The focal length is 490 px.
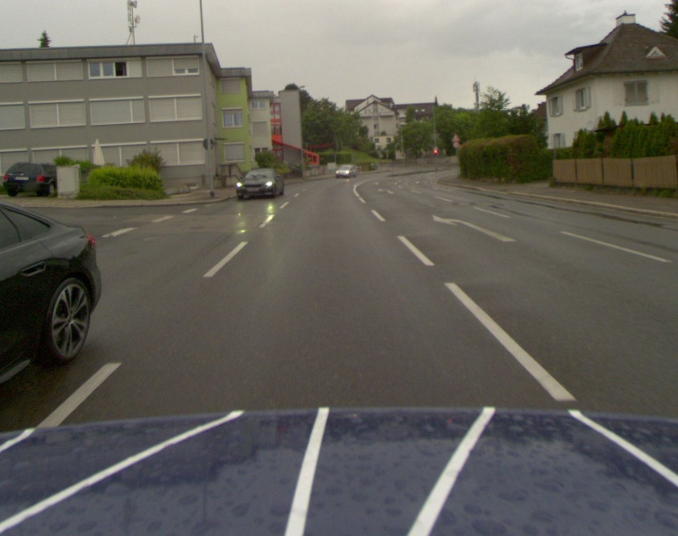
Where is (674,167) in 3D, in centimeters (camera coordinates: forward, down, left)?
(1461, -306, -1000)

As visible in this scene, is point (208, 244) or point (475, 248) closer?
point (475, 248)

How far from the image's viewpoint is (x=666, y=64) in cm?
2741

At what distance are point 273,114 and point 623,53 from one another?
40.4 metres

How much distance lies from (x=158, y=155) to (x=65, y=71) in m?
8.89

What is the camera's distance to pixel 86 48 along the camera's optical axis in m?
30.7

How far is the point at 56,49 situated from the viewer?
3044 cm

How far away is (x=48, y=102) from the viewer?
31.5 meters

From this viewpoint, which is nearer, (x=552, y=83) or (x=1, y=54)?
(x=1, y=54)

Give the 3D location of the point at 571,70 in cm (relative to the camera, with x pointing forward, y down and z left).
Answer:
(3407, -1438, -1697)

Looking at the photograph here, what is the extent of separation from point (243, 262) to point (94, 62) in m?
31.2

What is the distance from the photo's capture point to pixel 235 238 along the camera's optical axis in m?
11.3

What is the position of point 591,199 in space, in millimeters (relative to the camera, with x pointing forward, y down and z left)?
(16961, -2423, -8648)

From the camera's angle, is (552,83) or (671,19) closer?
(552,83)

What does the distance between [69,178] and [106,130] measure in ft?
50.2

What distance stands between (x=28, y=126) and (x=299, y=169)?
3222 centimetres

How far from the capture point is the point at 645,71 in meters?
27.2

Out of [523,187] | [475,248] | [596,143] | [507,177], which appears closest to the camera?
[475,248]

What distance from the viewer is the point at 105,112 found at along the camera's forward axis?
32.5 metres

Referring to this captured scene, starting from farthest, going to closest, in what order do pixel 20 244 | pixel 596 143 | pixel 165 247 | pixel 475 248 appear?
pixel 596 143 > pixel 165 247 > pixel 475 248 > pixel 20 244

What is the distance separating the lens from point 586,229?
36.4ft

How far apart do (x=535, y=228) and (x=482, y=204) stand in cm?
613

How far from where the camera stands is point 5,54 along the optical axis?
3004 cm
